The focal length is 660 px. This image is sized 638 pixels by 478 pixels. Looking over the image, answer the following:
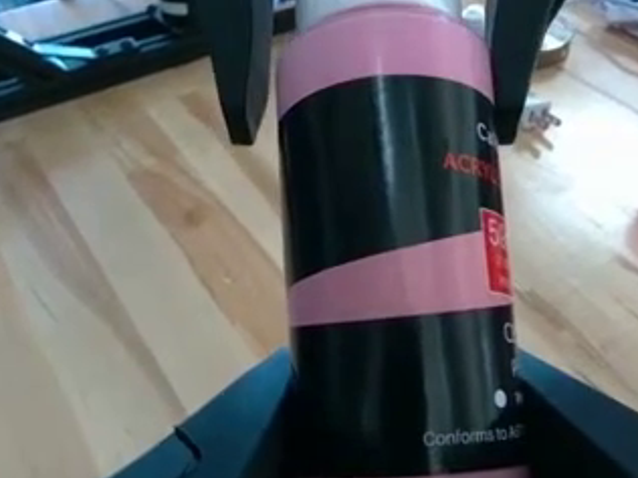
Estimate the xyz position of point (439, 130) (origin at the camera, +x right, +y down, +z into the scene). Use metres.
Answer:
(0.015, -0.014, 0.084)

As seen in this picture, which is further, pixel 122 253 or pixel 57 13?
pixel 57 13

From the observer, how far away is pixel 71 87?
52.3 cm

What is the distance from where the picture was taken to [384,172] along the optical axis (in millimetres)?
83

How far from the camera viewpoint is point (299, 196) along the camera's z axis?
0.293ft

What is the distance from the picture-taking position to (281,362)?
9.8cm

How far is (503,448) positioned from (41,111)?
1.675 ft

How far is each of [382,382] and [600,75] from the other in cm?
53.4

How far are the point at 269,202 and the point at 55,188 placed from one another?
0.145 metres

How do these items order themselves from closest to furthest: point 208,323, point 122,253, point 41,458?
point 41,458
point 208,323
point 122,253

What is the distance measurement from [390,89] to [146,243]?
13.53 inches

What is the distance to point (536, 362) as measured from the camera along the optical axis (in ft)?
0.321

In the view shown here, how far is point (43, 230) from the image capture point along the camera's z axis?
41.8 centimetres

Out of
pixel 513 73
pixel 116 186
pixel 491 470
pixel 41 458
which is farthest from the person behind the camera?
pixel 116 186

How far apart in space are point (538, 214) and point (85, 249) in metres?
0.283

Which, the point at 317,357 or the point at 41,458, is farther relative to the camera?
the point at 41,458

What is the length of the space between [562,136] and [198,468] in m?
0.465

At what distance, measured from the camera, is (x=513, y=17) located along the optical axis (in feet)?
0.346

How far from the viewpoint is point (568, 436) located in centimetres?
7.9

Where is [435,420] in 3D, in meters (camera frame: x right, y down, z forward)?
(0.014, 0.022, 0.077)

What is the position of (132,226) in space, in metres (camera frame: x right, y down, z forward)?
(-0.117, -0.007, 0.419)

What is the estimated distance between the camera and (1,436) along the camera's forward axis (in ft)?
1.030

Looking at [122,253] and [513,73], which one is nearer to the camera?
[513,73]
